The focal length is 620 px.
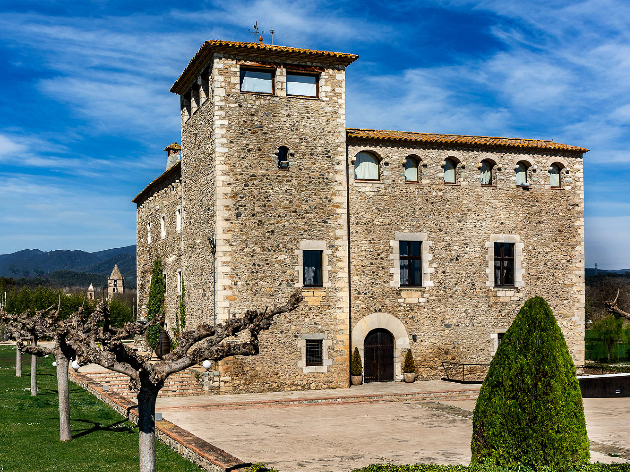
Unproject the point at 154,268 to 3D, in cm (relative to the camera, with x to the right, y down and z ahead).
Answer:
(-774, 158, 2963)

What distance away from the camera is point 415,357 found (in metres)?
21.7

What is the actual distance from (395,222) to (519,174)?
18.7 feet

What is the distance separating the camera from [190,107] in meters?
22.4

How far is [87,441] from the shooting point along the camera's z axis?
11.8 meters

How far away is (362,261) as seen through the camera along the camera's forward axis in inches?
842

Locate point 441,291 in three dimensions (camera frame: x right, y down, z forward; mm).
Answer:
(4565, 1985, 22229)

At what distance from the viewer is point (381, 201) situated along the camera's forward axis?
71.5 feet

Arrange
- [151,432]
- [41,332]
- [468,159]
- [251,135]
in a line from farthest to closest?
[468,159] > [251,135] > [41,332] > [151,432]

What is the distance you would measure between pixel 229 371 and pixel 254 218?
15.6 ft

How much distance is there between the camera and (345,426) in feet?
47.9

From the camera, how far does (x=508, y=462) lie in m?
8.55

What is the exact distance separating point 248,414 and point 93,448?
5225 millimetres

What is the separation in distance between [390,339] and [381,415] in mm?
5569

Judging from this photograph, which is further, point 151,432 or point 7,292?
point 7,292

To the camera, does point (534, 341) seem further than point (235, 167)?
No

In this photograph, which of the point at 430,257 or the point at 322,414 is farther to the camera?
the point at 430,257

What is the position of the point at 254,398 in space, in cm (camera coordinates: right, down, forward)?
(-176, 473, 1793)

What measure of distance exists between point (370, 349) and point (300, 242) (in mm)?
4791

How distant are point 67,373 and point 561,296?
18.5 meters

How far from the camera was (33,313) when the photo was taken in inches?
1602

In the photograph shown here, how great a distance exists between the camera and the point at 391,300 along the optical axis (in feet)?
70.8

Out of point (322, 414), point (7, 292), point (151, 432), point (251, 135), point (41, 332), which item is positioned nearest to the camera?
point (151, 432)
